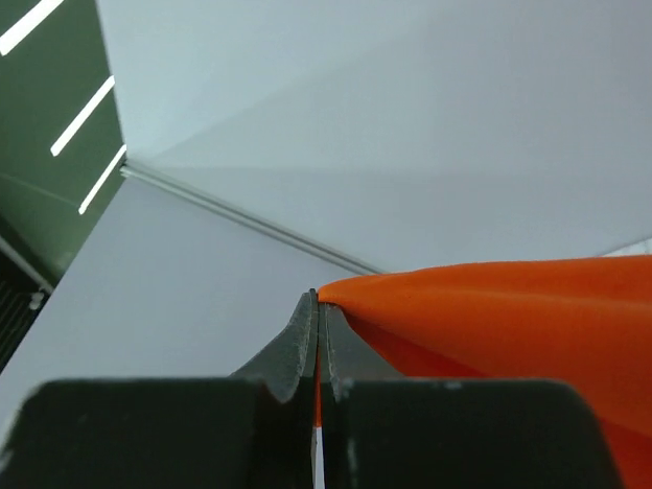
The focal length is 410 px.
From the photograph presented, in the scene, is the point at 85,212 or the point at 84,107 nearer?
the point at 84,107

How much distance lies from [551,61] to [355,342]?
0.503 metres

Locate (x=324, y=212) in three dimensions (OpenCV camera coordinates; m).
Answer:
(-0.003, -0.071, 0.916)

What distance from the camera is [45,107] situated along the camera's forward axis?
2.002 m

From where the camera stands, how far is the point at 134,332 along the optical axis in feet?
2.796

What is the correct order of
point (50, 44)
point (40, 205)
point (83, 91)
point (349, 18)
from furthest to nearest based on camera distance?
1. point (40, 205)
2. point (83, 91)
3. point (50, 44)
4. point (349, 18)

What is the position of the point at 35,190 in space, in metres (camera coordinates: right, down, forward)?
(-1.758, -0.325, 2.436)

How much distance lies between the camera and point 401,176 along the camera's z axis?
2.382 ft

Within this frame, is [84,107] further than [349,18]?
Yes

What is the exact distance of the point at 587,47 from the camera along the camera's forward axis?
437mm

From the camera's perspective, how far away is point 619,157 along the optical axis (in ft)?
1.802

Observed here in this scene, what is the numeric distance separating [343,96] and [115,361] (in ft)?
2.232

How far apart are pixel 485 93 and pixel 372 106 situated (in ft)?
0.520

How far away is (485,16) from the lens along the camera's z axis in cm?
44.2

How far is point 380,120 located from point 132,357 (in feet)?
2.220

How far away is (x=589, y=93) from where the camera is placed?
0.483 metres

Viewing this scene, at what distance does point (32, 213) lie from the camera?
2.590 metres

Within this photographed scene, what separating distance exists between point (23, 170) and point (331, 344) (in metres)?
2.855

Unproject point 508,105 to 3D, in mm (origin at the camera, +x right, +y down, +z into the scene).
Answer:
(239, -183, 532)

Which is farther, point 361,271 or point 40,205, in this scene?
point 40,205

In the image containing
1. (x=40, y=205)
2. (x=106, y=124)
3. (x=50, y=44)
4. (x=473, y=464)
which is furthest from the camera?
(x=40, y=205)

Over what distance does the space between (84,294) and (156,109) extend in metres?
0.413

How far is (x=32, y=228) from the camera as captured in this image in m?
2.696
